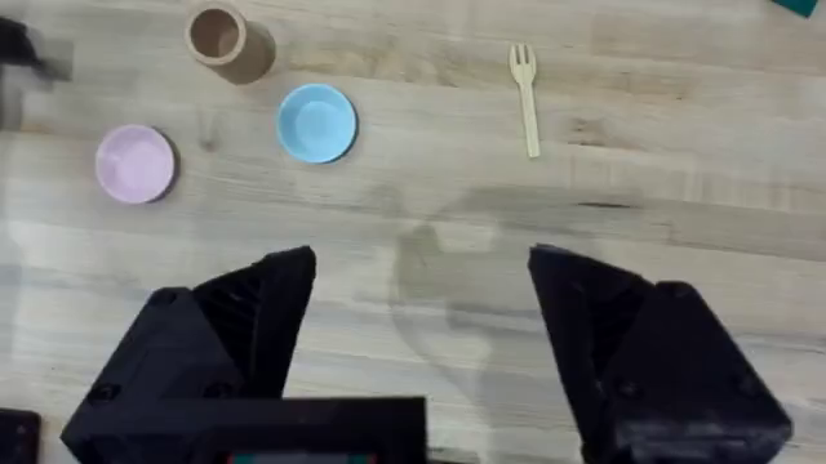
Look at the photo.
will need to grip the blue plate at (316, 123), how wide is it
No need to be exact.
0.08 m.
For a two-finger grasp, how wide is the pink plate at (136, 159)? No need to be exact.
0.08 m.
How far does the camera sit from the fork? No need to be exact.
0.48 m.
